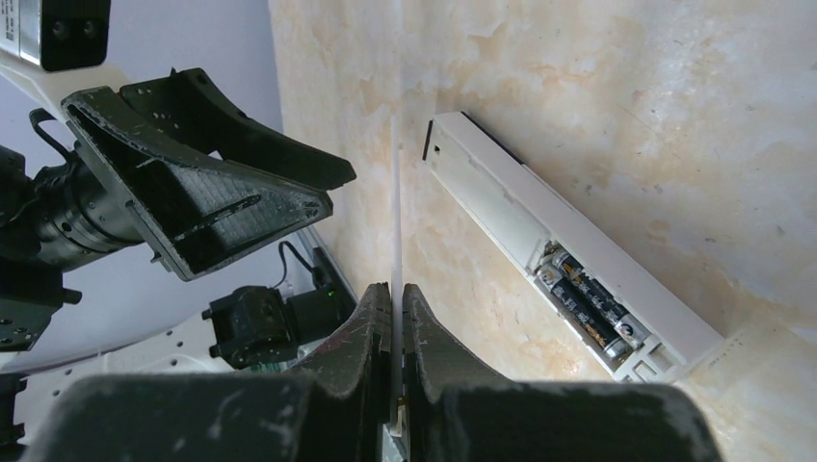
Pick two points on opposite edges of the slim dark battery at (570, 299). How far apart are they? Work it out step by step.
Real size ≈ 4.2 cm
Endpoints: (541, 267), (622, 356)
Size in the image = sqrt((622 - 541)^2 + (356 - 267)^2) = 120 px
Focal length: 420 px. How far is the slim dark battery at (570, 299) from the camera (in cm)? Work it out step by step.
Distance from the camera = focal length * real size / size in the image = 420 * 4.2 / 120 = 14.7 cm
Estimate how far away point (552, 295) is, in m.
0.164
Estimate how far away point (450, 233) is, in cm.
26.5
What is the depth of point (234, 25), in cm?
58.5
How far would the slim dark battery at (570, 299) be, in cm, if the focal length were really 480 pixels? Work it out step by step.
Distance from the camera = focal length * real size / size in the image = 480 * 4.2 / 120 = 16.8 cm
